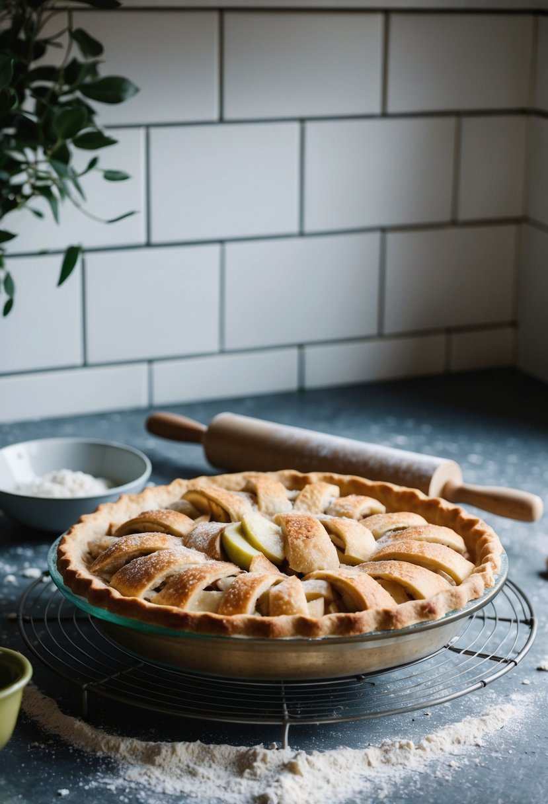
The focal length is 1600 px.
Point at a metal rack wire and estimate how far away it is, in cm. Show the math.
Location: (275, 698)
Edge pixels: (34, 654), (508, 670)
Size in pixels = sqrt((508 - 34)**2 + (670 - 654)**2) = 474 px
Actual size ~ 28.9 cm
Distance from the camera = focal length * actual size / size in pixels = 1600 * 28.9 / 474 = 97.6 cm
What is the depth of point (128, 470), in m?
1.242
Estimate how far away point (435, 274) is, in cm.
160.5
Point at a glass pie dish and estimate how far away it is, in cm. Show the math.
Location: (279, 648)
Edge pixels: (60, 591), (449, 643)
Size in pixels = sqrt((449 - 60)**2 + (643 - 591)**2) = 392 px
Actual size ~ 22.0 cm
Distance from the camera = focal length * actual size / size in pixels = 1600 * 22.0 / 392 = 89.8 cm
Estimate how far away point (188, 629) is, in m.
0.885
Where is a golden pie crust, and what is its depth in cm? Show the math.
Location: (314, 576)
Edge pixels: (57, 557), (500, 553)
Size in pixels = sqrt((500 - 57)**2 + (557 - 553)**2) = 443 px
Actual size ~ 26.7 cm
Distance from the camera = focal length * actual size / size in pixels = 1600 * 26.7 / 443 = 96.4 cm
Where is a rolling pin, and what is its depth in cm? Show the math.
Location: (336, 457)
Edge pixels: (146, 421), (541, 502)
Size in pixels = sqrt((541 - 146)**2 + (502 - 421)**2) = 403 px
Actual size ~ 31.4 cm
Distance from the camera = focal length * actual size / size in pixels = 1600 * 31.4 / 403 = 124.7 cm
